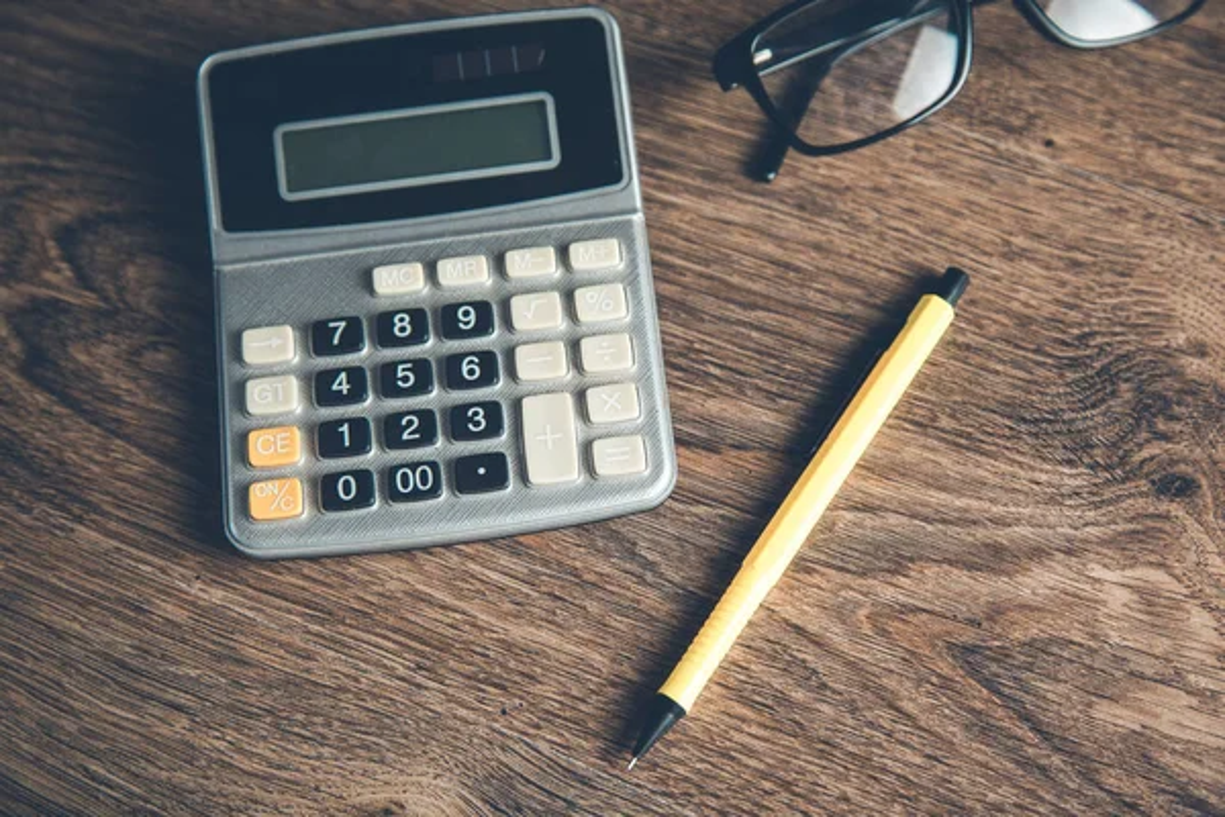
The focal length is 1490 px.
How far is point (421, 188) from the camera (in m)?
0.369
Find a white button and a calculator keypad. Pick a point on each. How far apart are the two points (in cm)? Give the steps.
White button: at (550, 440), depth ~ 35.2 cm
Calculator keypad: at (444, 387), depth ~ 35.8 cm
Offset across the image ~ 2.9 cm
Depth offset = 35.8 - 35.2 = 0.6 cm
Total distance = sqrt(offset across the image**2 + depth offset**2) = sqrt(2.9**2 + 0.6**2) = 3.0 cm
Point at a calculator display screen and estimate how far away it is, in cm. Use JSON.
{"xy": [415, 123], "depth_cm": 37.1}
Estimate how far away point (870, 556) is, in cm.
36.1
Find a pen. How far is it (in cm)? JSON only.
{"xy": [805, 505], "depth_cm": 35.5}
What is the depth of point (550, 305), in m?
0.359
